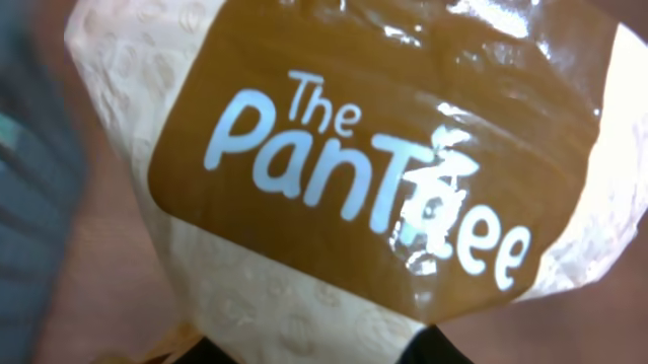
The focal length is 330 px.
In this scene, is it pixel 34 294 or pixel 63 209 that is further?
pixel 63 209

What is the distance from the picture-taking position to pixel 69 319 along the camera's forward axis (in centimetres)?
36.3

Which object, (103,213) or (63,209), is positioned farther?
(103,213)

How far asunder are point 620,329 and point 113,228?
85.1cm

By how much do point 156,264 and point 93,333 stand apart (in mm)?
94

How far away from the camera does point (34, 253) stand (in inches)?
13.52

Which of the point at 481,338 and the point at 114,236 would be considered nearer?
the point at 114,236

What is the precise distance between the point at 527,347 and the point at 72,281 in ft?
2.148

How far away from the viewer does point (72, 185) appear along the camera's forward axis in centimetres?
39.7

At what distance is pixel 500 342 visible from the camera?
51.2 centimetres

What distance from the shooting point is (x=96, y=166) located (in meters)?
0.426

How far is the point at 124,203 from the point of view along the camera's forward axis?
0.420 metres

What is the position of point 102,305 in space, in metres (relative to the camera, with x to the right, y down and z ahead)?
(-0.255, 0.143, 0.377)

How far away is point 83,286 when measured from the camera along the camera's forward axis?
1.237 ft

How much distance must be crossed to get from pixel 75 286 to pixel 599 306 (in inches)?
32.73

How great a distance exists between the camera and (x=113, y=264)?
1.291 ft

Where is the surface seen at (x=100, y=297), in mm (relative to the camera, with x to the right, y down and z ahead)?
(-259, 134, 379)
